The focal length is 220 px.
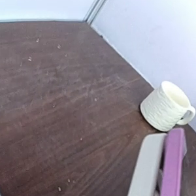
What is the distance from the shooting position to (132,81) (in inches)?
24.55

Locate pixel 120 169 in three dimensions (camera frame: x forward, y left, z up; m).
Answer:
(0.375, -0.038, -0.127)

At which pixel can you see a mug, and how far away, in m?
(167, 106), 0.477 m

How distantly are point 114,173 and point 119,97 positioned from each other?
219 millimetres

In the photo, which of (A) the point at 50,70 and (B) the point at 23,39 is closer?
(A) the point at 50,70

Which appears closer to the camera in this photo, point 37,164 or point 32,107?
point 37,164

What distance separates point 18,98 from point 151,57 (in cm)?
47.9

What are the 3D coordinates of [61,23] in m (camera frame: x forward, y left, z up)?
(0.663, 0.121, 0.230)

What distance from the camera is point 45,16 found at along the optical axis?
0.660 m

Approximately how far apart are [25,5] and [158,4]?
40.9 cm

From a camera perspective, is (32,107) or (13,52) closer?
(32,107)

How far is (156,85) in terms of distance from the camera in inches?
28.44

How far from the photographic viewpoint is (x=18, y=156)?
305 mm

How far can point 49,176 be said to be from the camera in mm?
305

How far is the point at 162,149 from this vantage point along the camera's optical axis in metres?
0.093

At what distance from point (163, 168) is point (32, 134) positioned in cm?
29.5

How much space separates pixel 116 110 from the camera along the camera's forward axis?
0.491 metres

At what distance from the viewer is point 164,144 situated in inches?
3.76
